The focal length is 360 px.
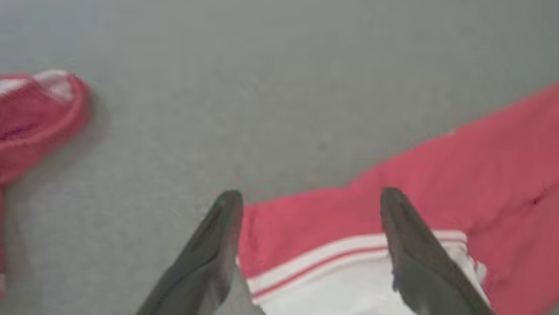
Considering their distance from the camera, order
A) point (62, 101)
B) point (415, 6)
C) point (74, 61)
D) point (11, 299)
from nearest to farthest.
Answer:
point (11, 299), point (62, 101), point (74, 61), point (415, 6)

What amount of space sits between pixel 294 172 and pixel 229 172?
0.161ft

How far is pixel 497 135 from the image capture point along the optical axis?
296mm

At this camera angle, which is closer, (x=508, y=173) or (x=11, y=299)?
(x=11, y=299)

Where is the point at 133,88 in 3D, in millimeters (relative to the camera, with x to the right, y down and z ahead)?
(-118, -56, 301)

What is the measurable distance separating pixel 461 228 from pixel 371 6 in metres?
0.239

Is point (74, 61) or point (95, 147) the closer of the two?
point (95, 147)

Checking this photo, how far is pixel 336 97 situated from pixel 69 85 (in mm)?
205

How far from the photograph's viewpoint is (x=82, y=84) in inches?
10.81

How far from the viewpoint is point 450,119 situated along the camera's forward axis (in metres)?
0.309

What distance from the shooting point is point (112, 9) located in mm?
345

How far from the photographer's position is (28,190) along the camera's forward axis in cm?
25.8

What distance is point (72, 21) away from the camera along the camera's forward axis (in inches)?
13.20

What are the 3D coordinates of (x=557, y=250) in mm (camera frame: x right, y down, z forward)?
(228, 77, 269)

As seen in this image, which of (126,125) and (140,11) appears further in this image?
(140,11)

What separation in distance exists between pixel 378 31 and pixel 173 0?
0.200m

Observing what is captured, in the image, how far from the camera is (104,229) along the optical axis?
0.250 meters

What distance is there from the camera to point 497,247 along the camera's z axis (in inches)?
10.29

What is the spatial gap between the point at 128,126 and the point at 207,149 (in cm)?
6.3

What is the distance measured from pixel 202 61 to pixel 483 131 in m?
0.250

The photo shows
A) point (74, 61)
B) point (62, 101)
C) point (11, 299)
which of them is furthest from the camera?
point (74, 61)

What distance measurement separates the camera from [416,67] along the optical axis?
0.331m

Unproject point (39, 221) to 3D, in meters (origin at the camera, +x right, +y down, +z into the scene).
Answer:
(-0.162, 0.043, 0.249)
